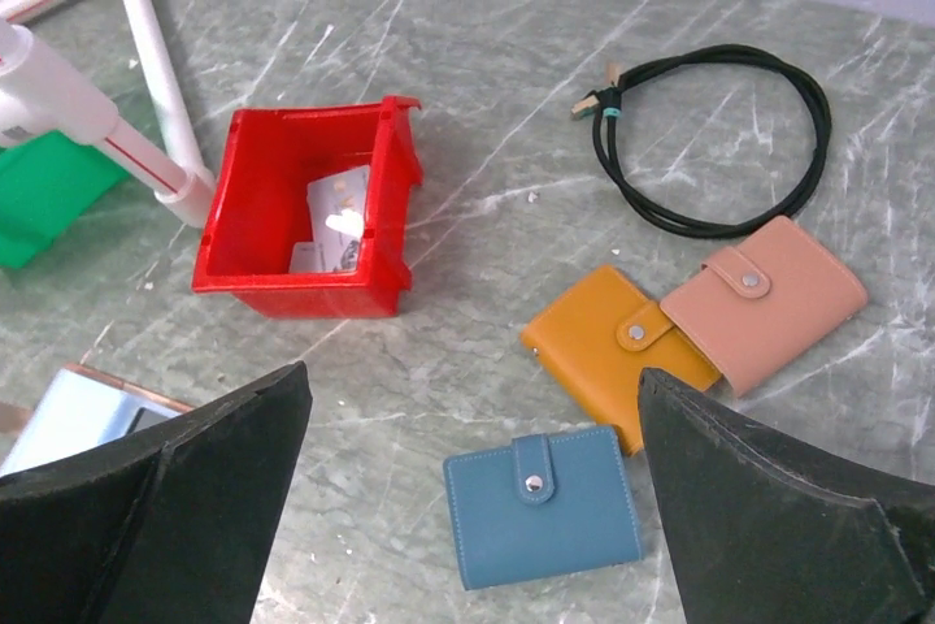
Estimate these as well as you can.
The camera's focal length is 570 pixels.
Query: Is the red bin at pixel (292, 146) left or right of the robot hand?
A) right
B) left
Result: B
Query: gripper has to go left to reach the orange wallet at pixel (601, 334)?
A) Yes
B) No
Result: B
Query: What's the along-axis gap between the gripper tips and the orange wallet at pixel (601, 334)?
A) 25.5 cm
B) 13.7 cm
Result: B
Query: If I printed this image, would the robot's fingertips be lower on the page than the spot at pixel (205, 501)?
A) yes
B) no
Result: B
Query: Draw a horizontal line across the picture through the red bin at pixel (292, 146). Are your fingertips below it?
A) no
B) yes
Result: B
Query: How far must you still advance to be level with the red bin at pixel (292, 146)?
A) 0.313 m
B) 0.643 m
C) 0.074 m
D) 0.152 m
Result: A
